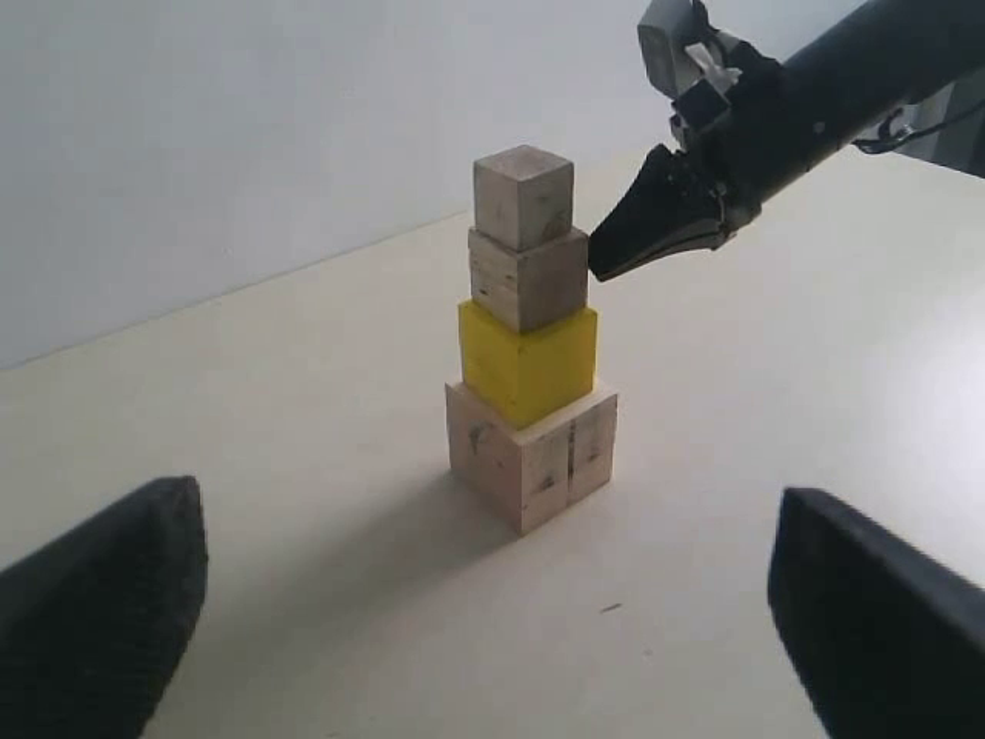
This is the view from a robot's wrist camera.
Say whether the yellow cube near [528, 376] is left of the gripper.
No.
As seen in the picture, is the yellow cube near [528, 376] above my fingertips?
Yes.
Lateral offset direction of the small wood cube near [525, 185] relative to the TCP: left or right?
Right.
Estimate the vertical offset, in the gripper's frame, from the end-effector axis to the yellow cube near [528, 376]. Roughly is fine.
Down: 10cm.
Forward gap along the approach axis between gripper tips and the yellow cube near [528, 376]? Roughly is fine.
29cm.
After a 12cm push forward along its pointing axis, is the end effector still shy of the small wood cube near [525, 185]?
Yes.
